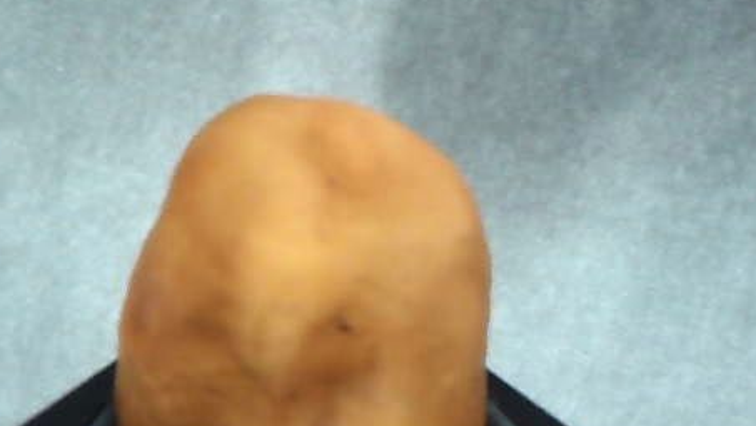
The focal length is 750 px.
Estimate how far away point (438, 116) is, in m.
0.214
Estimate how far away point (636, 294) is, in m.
0.220
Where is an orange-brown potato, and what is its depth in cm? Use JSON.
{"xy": [302, 375], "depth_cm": 8.8}
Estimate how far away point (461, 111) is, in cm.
21.3
